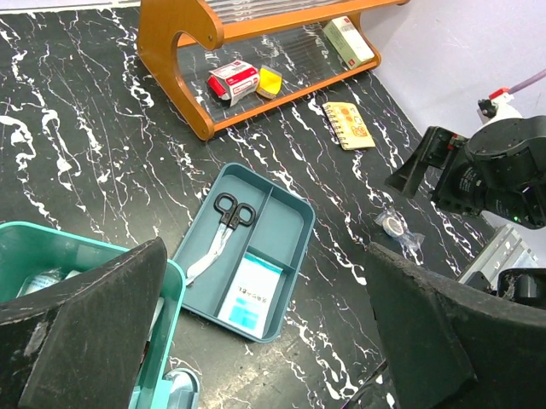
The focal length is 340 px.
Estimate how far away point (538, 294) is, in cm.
45.4
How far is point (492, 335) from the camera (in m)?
0.06
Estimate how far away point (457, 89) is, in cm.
69.5
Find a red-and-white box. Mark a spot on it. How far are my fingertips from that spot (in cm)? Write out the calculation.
Where the fingertips would meet: pixel (262, 249), depth ~ 14.9 cm
Red-and-white box: pixel (232, 81), depth ~ 53.4 cm
Ahead = object depth - fingertip depth = 53.4 - 14.9 = 38.5 cm
Right of the fingertips ~ -5.3 cm
Down from the fingertips ~ -22.0 cm
Distance = sqrt(ahead**2 + right**2 + down**2) = sqrt(38.5**2 + (-5.3)**2 + (-22.0)**2) = 44.7 cm
